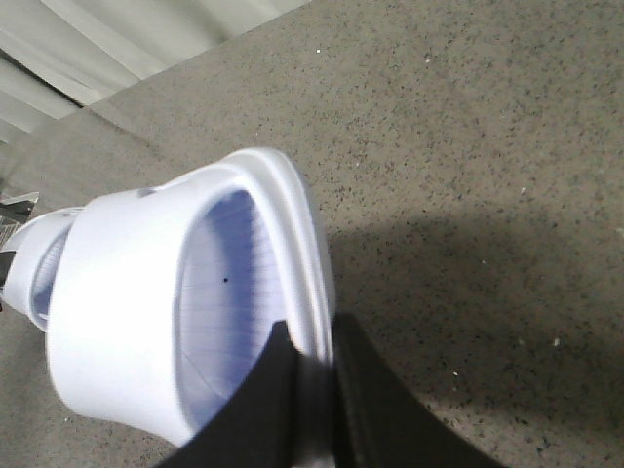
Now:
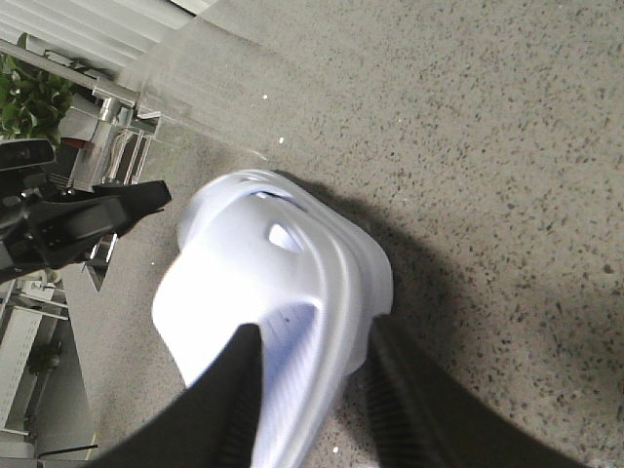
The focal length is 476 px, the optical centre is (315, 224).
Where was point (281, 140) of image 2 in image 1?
hidden
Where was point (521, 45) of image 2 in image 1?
[419, 101]
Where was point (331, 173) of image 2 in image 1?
hidden
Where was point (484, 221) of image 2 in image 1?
[414, 205]
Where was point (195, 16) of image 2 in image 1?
[82, 107]
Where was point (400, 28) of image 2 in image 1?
[323, 99]
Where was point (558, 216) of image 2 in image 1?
[464, 190]
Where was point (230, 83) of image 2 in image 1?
[142, 155]
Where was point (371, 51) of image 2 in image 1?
[300, 115]
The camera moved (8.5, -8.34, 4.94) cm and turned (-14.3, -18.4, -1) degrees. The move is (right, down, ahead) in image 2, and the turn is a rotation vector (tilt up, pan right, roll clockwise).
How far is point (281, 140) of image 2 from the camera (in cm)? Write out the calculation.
Same point in image 1: hidden, so can't triangulate
Depth by eye: about 42.0 cm
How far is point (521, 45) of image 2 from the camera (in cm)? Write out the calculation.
Same point in image 1: (419, 101)
Lens distortion: small
Without the rotation = (419, 101) rotated by (14.3, 18.4, 1) degrees = (627, -65)
Disparity in y = -65 - 45 = -110 px
Pixels from centre = -65 - 224 = -289 px
Depth = (focal length * move down - pixels from centre * move ahead) / disparity = (476 * (-8.34) - (-289) * 4.94) / (-110) = (-3969.84 - (-1427.66)) / (-110) = -2542.18 / (-110) = 23.1 cm
